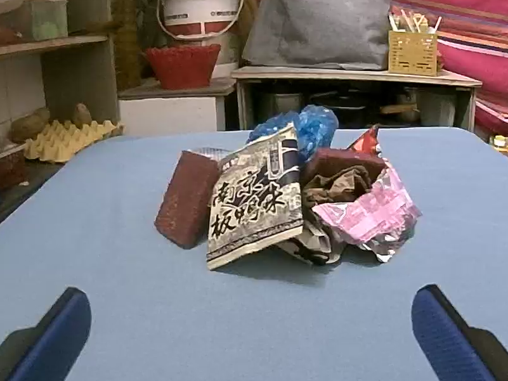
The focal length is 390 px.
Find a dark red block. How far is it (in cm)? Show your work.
Pixel: (184, 198)
Edge pixels: (176, 245), (196, 152)
Apparent span = √((196 − 176)² + (245 − 152)²) = 95 px
Real span ≈ 9.2 cm
Depth = focal length × real span / apparent span = 390 × 9.2 / 95 = 37.8 cm
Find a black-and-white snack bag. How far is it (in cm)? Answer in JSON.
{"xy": [256, 198], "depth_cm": 31.4}
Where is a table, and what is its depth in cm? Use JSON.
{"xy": [248, 359], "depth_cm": 22.9}
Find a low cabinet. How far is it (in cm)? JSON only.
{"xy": [349, 94], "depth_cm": 124.5}
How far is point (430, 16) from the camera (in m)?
1.327
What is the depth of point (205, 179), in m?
0.361
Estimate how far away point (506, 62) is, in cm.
132.2
